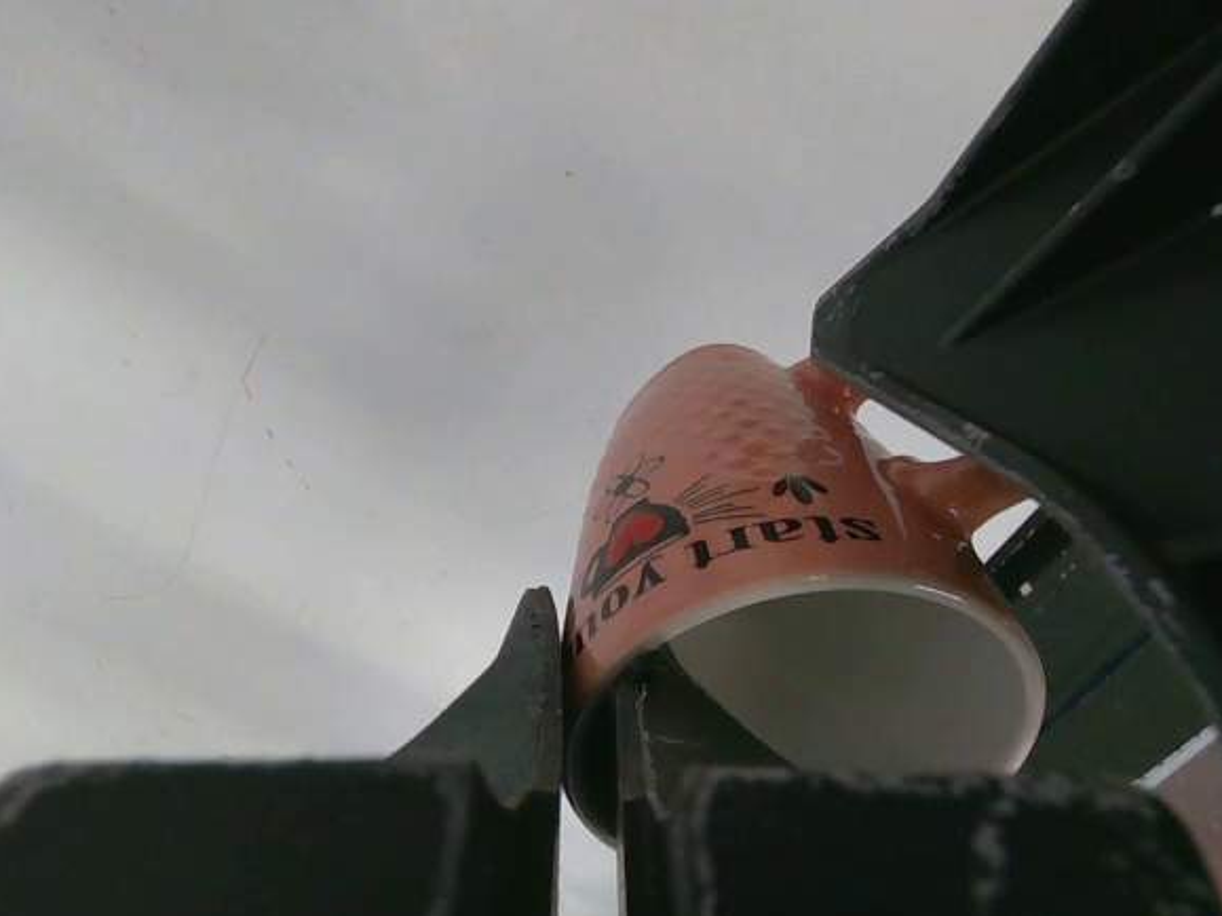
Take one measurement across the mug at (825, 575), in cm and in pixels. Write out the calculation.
True size ~ 5.8 cm
Edges: (570, 602), (978, 560)
Size in pixels = sqrt((978 - 570)**2 + (602 - 560)**2) = 410 px
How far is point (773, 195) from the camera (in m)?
0.302
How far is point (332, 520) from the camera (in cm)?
37.1
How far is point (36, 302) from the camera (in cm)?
33.8
